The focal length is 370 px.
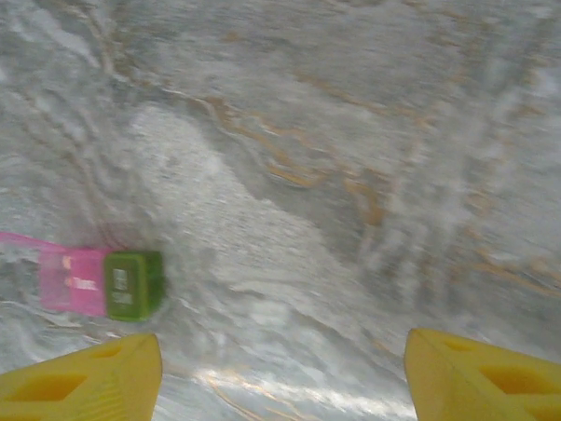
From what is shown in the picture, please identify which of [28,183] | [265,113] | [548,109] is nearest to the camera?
[548,109]

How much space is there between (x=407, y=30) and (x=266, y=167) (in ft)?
0.327

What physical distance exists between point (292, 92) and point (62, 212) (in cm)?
18.4

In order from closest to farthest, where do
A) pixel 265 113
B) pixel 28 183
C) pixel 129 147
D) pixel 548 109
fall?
pixel 548 109
pixel 265 113
pixel 129 147
pixel 28 183

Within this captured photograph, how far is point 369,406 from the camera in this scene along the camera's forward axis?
196mm

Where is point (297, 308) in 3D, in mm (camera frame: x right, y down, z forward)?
(10, 56, 206)

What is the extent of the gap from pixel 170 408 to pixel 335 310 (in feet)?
0.439

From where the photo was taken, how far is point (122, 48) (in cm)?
23.2

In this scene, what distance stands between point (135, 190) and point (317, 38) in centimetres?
14.5

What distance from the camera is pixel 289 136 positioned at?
20.1 cm

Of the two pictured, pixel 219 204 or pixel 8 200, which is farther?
pixel 8 200

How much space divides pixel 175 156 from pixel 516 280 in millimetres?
196

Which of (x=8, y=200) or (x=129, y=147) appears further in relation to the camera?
(x=8, y=200)

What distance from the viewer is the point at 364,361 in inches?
7.71

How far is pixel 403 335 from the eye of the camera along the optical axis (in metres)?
0.189

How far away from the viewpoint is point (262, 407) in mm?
216

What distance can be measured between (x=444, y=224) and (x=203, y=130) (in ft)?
0.471

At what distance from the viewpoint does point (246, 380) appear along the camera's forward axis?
8.61 inches

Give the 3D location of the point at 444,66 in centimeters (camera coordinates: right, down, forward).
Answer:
(7.9, -7.0, 17.5)

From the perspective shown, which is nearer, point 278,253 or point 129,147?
point 278,253

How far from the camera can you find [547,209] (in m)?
0.165

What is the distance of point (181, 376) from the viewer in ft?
0.766

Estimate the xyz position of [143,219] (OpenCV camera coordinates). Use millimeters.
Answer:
(-88, 6, 235)
